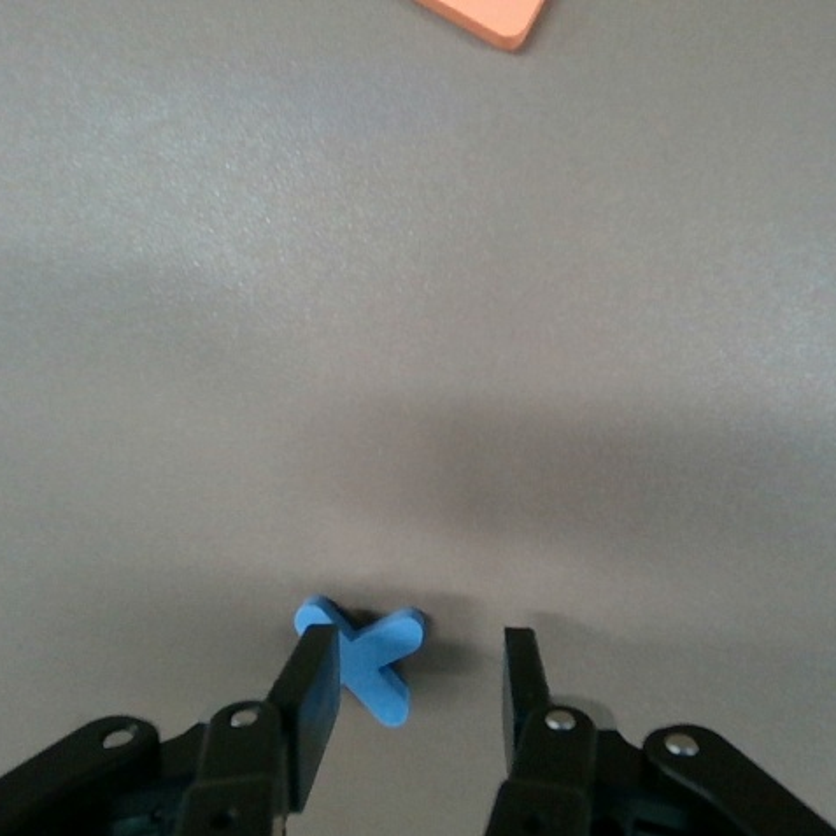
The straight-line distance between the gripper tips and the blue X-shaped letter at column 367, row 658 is 1.4cm.
